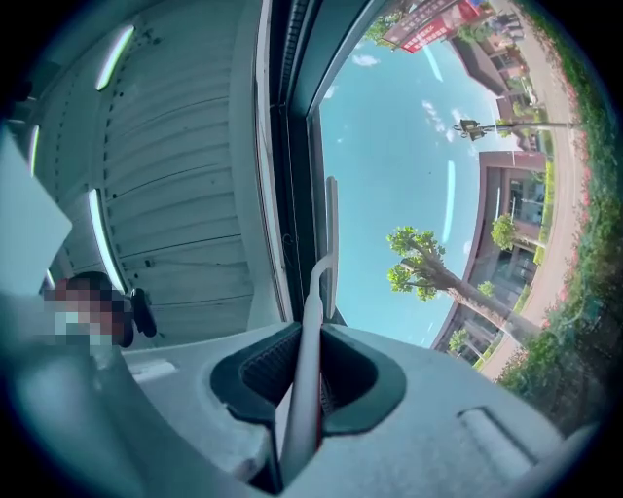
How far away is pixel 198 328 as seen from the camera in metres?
1.516

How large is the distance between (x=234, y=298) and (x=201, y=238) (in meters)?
0.739

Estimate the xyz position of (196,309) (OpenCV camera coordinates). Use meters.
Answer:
(-1.406, 0.719, 1.449)

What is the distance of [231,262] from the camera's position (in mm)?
1400

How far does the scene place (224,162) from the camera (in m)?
1.111

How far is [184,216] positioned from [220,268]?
2.111ft

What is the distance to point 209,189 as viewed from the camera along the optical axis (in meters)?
1.149

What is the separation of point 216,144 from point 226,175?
1.058 feet

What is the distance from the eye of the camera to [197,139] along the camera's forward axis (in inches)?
38.12

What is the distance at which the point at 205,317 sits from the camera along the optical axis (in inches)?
59.18

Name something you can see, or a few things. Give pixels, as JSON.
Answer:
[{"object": "squeegee", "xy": [329, 224]}]

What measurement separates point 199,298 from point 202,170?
1.365 m

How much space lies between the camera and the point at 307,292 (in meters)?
0.476

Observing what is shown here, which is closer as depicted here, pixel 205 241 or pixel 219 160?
pixel 219 160

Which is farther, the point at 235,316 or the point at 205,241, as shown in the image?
the point at 235,316

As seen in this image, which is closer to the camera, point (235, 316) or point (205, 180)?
point (205, 180)

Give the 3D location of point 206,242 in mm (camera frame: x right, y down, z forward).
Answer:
(-1044, -79, 1284)

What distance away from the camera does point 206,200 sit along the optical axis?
1.173 meters
